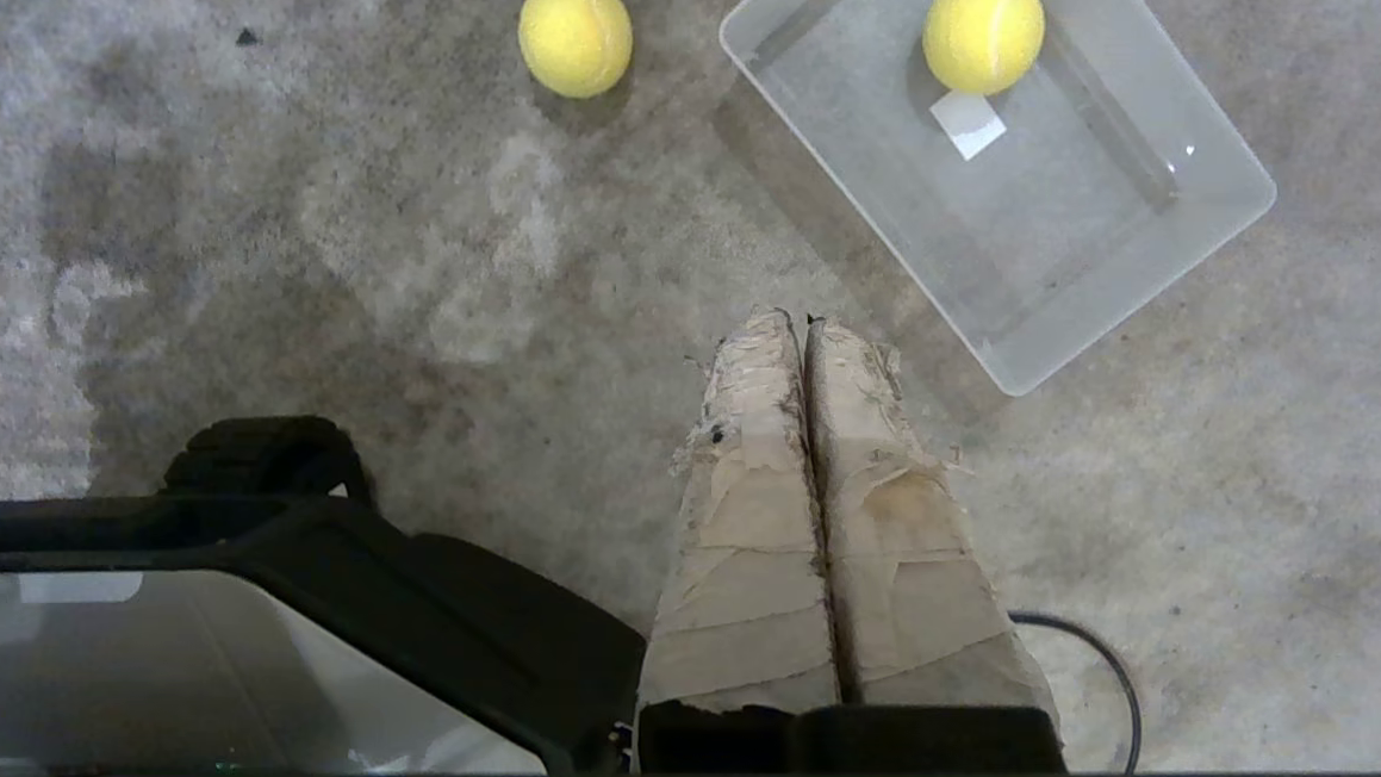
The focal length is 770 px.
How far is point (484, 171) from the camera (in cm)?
50.4
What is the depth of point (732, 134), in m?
0.491
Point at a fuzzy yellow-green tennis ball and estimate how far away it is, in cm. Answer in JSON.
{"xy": [982, 42], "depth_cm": 41.4}
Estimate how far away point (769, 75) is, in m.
0.480
